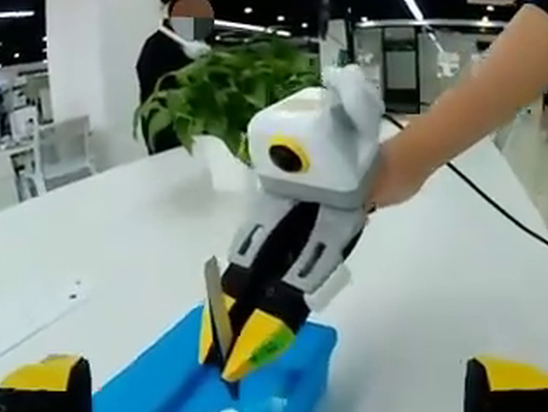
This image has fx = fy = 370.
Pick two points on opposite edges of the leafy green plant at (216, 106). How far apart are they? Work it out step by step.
Real span ≈ 29.7 cm
Edges: (183, 144), (278, 38)
Apparent span = √((278 - 183)² + (144 - 38)²) = 142 px
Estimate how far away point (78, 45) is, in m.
2.78
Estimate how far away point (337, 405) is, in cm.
24.0
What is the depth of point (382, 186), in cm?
25.2
